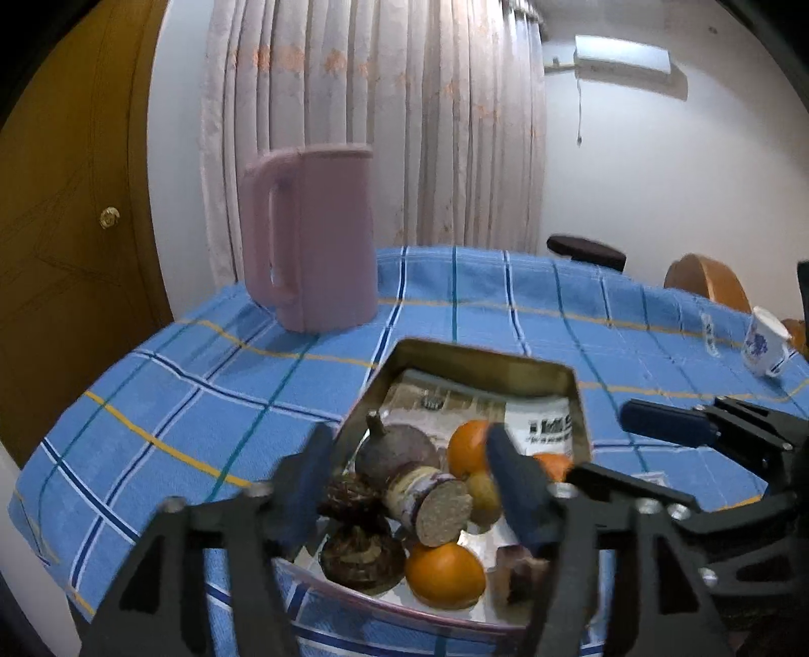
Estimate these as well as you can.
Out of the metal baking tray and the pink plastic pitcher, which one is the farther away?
The pink plastic pitcher

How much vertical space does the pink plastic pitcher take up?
About 7.9 inches

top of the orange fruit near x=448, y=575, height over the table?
About 1.1 inches

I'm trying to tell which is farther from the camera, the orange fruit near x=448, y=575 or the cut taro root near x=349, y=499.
The cut taro root

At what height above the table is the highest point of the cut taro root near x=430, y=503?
About 2.1 inches

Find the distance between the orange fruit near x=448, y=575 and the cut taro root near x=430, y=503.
About 1.5 inches

